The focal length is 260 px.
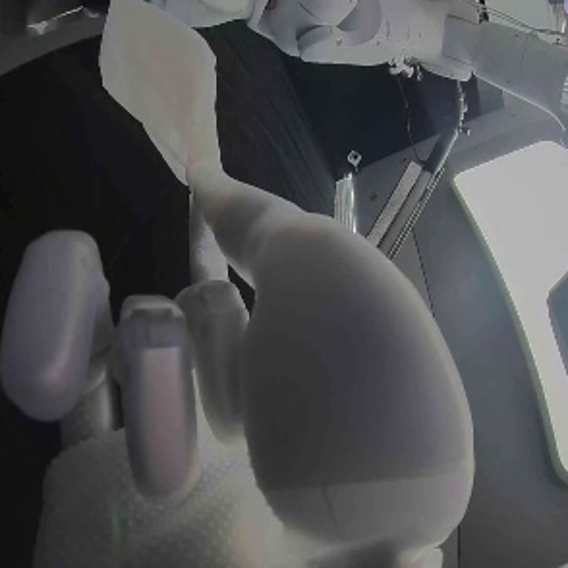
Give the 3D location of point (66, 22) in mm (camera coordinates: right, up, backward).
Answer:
(-300, 298, -206)

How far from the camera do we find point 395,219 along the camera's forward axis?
2.337 ft

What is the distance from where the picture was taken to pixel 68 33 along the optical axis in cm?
22.8

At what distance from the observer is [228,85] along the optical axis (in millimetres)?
1341

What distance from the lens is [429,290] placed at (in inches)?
62.46

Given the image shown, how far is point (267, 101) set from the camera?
1699 millimetres

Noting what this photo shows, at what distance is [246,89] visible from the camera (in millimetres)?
1489

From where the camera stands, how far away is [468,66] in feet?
1.07

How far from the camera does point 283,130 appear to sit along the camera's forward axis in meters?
1.84

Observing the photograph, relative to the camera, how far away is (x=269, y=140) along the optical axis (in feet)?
5.41

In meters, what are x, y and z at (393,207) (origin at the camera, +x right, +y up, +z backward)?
(0.328, 0.179, -0.730)
